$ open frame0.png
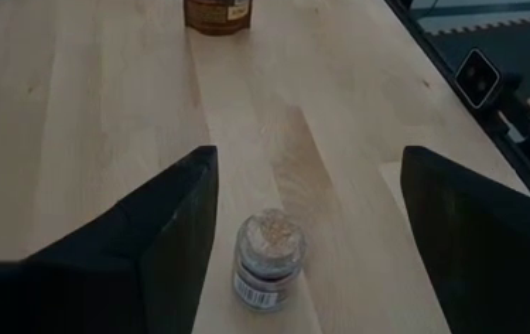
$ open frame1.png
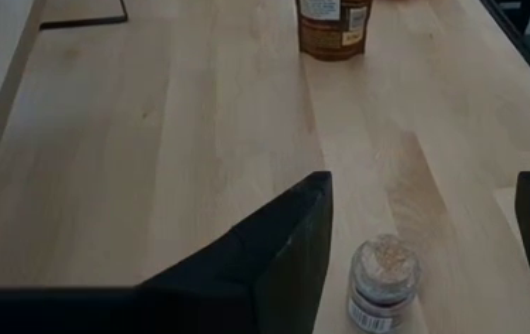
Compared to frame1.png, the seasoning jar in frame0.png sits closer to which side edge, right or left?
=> left
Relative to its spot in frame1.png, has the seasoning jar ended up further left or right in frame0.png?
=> left
